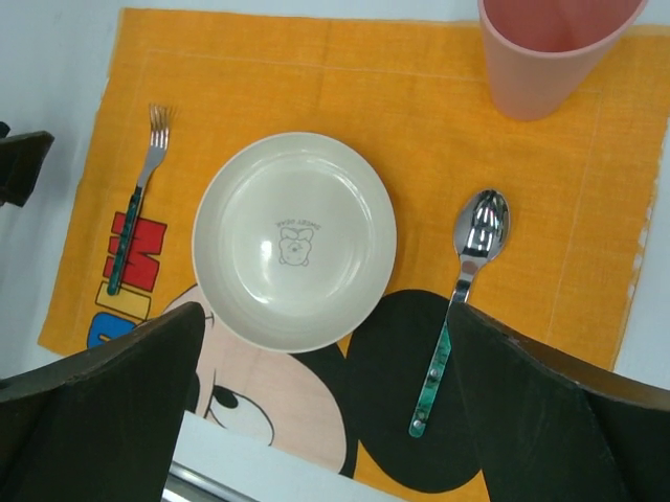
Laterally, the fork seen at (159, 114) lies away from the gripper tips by 190 mm left.
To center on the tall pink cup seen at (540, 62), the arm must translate right.
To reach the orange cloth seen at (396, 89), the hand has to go right.
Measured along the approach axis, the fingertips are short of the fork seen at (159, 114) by 331 mm.
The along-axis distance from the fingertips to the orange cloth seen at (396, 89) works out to 276 mm.
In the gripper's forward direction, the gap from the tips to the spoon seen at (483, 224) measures 143 mm.
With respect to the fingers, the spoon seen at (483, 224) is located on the right.
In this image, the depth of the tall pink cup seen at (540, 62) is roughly 230 mm.
